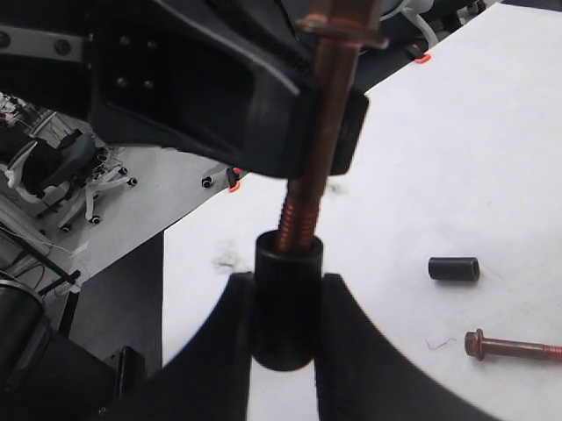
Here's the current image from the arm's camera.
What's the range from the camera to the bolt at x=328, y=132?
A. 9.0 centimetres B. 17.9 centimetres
A.
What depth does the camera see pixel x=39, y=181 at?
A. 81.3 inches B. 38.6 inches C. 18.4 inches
A.
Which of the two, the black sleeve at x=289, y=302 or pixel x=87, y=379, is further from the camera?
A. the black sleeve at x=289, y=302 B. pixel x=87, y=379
B.
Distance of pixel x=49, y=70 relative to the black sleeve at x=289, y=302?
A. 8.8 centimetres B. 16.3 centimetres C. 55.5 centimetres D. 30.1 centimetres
A.
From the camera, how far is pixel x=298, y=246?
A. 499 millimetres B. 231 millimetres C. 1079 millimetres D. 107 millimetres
D.
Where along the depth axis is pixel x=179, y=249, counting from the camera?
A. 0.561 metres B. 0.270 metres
A.
